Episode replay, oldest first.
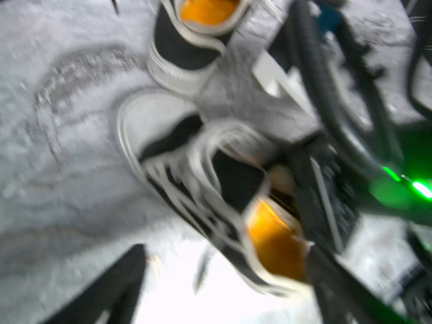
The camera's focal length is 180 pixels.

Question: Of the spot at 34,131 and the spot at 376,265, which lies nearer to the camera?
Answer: spot at 34,131

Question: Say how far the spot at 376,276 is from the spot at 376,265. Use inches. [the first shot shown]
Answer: 0.6

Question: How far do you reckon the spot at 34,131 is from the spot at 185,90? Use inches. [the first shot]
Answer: 6.0

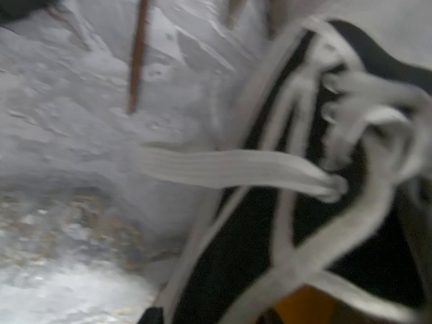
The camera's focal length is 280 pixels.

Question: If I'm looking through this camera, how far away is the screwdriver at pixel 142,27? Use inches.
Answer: 6.0

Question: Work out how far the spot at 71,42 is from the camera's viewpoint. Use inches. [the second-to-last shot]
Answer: 8.2

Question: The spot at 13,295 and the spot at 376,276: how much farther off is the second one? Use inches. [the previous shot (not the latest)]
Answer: 3.5

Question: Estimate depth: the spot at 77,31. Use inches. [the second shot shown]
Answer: 5.8

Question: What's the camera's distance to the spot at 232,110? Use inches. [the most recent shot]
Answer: 6.1

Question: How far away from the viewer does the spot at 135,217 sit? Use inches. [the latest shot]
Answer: 5.6

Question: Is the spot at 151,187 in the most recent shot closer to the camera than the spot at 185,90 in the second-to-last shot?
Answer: Yes.

